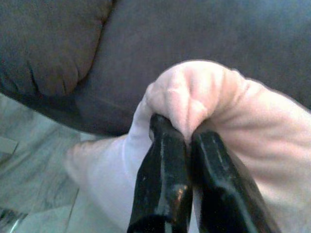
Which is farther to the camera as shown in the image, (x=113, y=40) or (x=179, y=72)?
(x=113, y=40)

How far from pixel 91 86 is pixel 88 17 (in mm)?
101

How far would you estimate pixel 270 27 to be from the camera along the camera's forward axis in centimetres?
30.2

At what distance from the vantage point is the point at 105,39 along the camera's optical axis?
0.323m

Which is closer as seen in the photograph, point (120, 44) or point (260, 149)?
point (260, 149)

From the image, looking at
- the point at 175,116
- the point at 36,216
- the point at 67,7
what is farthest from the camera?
the point at 36,216

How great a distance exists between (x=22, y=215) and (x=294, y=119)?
0.901m

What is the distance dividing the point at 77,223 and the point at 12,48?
2.129ft

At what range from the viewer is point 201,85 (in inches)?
3.51

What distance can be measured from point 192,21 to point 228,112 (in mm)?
271

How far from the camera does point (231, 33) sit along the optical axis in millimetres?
307

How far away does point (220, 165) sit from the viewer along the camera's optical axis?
0.061 metres

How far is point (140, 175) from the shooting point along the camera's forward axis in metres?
0.063

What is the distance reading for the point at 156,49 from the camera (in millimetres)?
322

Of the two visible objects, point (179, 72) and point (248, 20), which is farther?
point (248, 20)

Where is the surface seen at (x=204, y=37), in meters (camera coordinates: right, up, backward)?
(0.080, 0.122, -0.312)

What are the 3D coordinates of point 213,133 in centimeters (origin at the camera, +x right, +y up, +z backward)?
(2.2, -0.8, -7.3)

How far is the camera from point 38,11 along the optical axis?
24.5cm

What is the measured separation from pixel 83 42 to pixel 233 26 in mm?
233

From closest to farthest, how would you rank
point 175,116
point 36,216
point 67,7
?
point 175,116 < point 67,7 < point 36,216

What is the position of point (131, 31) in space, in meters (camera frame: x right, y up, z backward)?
(-0.040, 0.140, -0.334)

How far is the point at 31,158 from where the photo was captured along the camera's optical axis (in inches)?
31.36

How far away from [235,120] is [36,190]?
852 mm
